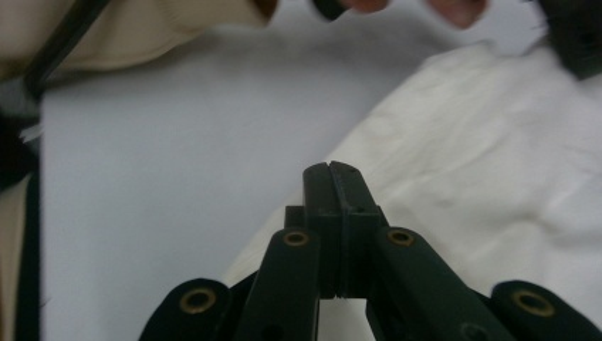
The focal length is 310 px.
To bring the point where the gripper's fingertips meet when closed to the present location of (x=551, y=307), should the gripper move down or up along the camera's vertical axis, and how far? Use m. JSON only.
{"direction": "down", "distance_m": 0.018}

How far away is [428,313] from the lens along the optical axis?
5.0 cm

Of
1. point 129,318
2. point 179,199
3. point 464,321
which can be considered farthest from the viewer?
point 179,199

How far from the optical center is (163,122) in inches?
7.42

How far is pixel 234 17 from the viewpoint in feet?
0.761

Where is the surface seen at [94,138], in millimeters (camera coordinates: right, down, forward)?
(-127, -19, 189)

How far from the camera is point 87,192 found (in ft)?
0.558

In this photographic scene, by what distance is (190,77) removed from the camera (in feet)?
0.673

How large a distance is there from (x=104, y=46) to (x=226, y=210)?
17.8 centimetres

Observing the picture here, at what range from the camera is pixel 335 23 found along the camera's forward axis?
0.728 feet

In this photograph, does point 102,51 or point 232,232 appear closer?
point 232,232

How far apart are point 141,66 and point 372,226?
0.210 meters

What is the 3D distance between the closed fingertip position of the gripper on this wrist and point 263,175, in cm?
5.7

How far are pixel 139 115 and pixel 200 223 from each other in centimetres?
9.1

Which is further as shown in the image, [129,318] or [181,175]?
[181,175]

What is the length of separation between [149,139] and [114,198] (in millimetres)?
39

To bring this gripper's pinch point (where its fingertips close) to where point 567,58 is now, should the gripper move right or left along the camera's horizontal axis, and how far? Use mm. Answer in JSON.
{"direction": "right", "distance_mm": 112}

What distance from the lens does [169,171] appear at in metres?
0.169

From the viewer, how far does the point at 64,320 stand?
0.452 feet

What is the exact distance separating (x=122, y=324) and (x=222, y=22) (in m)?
0.205

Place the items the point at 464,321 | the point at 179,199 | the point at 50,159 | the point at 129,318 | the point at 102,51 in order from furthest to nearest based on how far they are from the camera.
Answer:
the point at 102,51
the point at 50,159
the point at 179,199
the point at 129,318
the point at 464,321

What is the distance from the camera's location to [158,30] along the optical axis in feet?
0.768

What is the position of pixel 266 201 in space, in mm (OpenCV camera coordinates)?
(-17, 16, 155)

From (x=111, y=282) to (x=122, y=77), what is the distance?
0.460 ft

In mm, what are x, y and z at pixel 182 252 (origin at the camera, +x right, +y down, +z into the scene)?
(-56, 39, 145)

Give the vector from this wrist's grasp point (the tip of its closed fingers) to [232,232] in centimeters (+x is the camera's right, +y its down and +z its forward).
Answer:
(-4.1, 2.3, 3.6)
